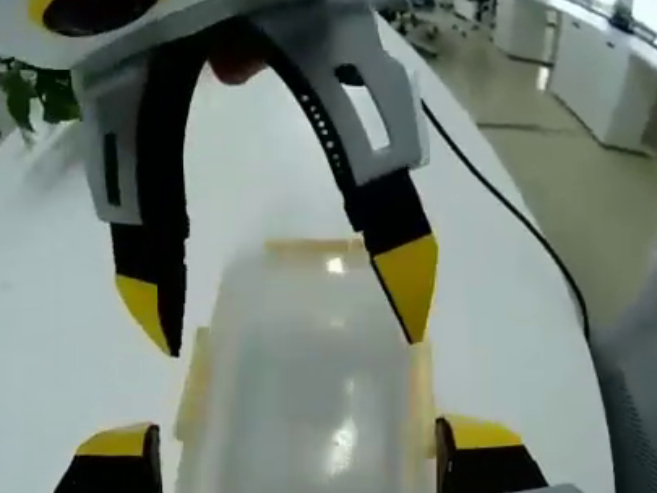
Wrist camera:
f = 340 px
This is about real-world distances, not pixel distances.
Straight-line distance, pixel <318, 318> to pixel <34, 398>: 27.1 centimetres.
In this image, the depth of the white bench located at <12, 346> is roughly 23.4 centimetres.
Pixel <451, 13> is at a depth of 367.1 centimetres.
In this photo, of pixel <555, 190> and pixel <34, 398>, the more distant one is pixel <555, 190>.
